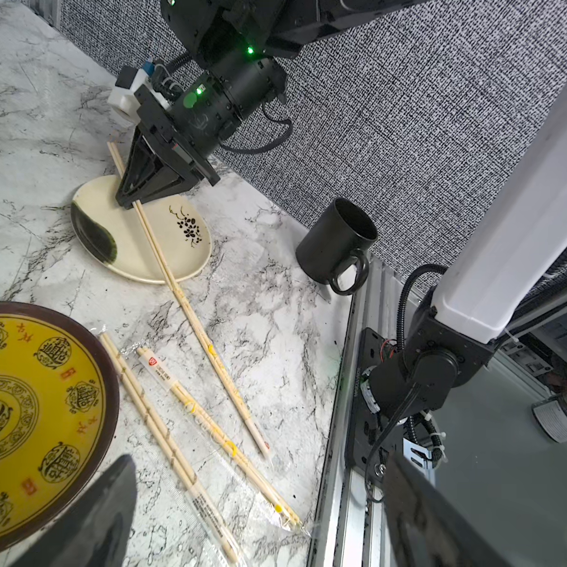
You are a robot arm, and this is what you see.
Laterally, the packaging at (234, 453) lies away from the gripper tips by 1.7 cm left.
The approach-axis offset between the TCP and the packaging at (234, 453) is 11.7 cm.
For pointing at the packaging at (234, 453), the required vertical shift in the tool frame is down.
